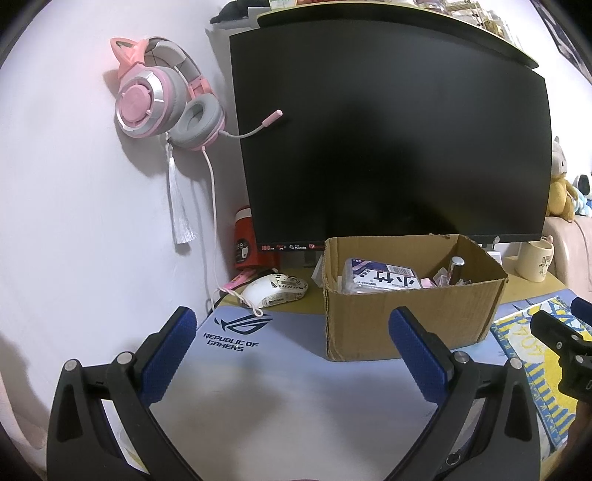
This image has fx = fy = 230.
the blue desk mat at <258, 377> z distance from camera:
230 mm
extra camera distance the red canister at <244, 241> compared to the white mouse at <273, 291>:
119 mm
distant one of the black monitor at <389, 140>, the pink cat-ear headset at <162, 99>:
The black monitor
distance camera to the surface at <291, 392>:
208 mm
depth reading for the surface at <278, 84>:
257 mm
